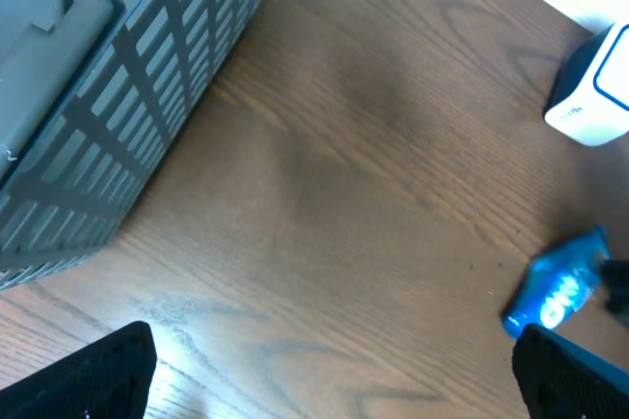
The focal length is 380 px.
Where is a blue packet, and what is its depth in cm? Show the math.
Location: (560, 283)
Edge pixels: (503, 323), (607, 248)
Size in pixels = sqrt((607 - 503)^2 + (323 - 248)^2) = 128 px
Actual size: about 15.3 cm
Depth = focal length * actual size / size in pixels = 380 * 15.3 / 128 = 45.4 cm
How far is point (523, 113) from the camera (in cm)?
48.6
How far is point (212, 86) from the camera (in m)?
0.405
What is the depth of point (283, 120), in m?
0.417
